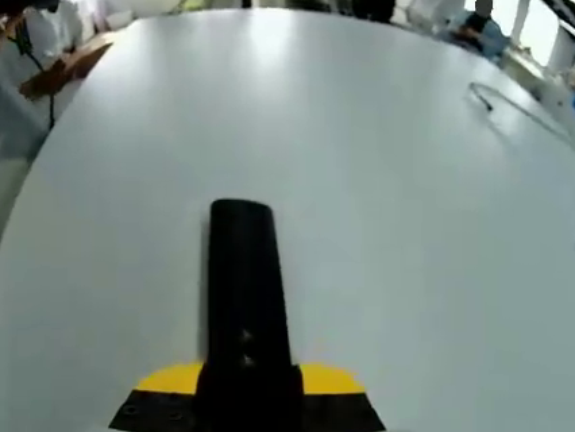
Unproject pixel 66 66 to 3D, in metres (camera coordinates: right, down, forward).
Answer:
(-0.701, -0.514, 0.637)

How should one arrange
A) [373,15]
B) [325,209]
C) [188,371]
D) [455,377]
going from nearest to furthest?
[188,371] < [455,377] < [325,209] < [373,15]

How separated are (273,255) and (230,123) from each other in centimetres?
14.6

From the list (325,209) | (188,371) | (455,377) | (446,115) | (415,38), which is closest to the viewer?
(188,371)

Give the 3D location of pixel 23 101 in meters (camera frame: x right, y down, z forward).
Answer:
(-0.263, -0.125, 0.181)

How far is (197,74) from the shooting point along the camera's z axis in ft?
0.968

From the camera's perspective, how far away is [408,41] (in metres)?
0.569

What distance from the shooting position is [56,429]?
0.248 ft

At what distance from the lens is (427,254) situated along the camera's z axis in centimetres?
17.5

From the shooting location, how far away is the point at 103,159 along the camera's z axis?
0.631 ft

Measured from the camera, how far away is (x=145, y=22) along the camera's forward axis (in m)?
0.493

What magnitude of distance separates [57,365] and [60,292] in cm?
4.5

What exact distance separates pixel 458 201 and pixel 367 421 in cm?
20.4

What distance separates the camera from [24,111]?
183 mm

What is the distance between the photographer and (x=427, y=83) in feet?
1.245

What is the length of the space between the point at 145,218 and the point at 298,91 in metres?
0.210

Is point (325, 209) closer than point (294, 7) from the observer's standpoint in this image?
Yes

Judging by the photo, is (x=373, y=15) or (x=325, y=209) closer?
(x=325, y=209)

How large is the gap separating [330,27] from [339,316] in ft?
1.930

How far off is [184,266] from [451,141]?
0.966ft

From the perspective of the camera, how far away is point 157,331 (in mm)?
123

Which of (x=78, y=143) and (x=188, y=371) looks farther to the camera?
(x=78, y=143)

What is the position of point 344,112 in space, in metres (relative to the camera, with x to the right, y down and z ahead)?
(0.059, -0.103, 0.269)
